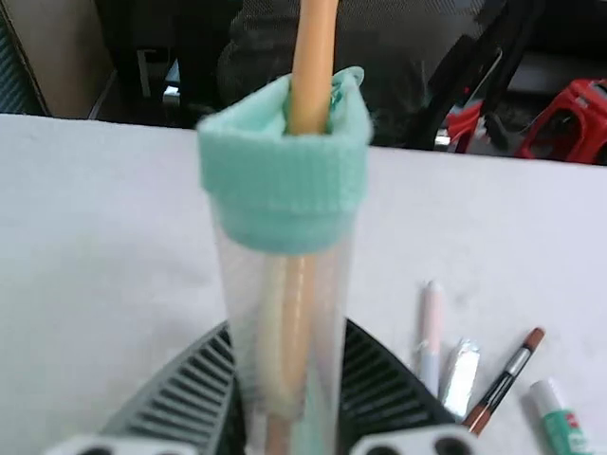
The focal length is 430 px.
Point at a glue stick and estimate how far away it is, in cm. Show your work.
Position in the image: (560, 417)
Edges: (545, 427), (574, 413)
Apparent size = sqrt((574 - 545)^2 + (427 - 413)^2) = 32 px
Actual size ≈ 2.0 cm
Depth = focal length * actual size / apparent size = 430 * 2.0 / 32 = 26.9 cm
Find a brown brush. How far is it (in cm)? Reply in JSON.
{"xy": [507, 374], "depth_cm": 29.4}
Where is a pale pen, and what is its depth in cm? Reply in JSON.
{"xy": [432, 323], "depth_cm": 32.1}
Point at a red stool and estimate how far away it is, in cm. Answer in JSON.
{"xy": [569, 118], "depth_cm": 126.7}
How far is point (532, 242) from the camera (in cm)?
40.4
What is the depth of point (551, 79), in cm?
146.9
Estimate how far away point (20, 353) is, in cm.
26.7
